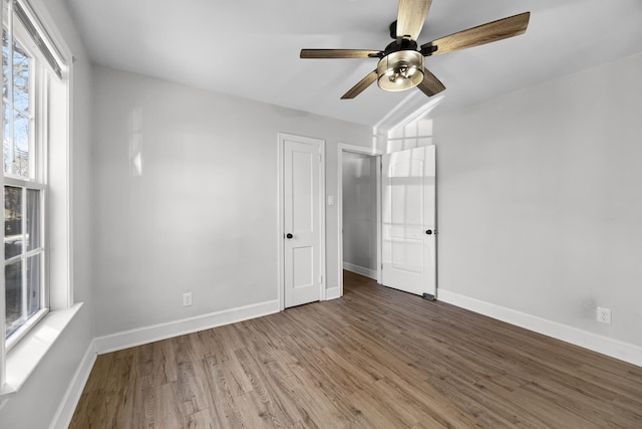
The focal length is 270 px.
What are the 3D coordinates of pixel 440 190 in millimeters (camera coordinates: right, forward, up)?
(1627, 3627, 327)

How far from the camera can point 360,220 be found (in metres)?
4.96

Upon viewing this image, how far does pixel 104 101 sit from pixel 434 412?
11.5 ft

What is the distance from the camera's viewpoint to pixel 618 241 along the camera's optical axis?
2297 mm

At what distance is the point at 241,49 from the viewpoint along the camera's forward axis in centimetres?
215

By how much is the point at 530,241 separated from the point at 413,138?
6.52ft

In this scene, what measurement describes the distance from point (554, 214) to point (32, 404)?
3973 millimetres

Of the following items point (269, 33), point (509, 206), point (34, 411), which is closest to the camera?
point (34, 411)

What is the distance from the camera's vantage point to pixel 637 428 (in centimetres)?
156

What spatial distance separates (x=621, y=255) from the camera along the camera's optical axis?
89.9 inches

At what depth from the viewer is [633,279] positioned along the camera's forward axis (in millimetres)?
2229

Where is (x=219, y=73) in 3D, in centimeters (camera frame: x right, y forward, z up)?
(-95, 250, 131)

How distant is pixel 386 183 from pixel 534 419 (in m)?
3.10

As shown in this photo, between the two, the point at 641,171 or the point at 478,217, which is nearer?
the point at 641,171

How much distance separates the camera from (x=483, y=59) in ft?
7.50

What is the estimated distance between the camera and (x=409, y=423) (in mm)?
1594

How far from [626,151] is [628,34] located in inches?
35.4

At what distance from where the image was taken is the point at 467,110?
10.9ft

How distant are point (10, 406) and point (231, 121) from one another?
2.62 m

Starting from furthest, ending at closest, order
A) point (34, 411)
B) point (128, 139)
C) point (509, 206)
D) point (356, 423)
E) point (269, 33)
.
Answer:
point (509, 206), point (128, 139), point (269, 33), point (356, 423), point (34, 411)

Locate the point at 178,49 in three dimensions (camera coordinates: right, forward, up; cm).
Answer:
(-114, 213, 131)

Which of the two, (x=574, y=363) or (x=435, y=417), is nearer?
(x=435, y=417)

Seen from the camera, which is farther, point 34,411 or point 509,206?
point 509,206
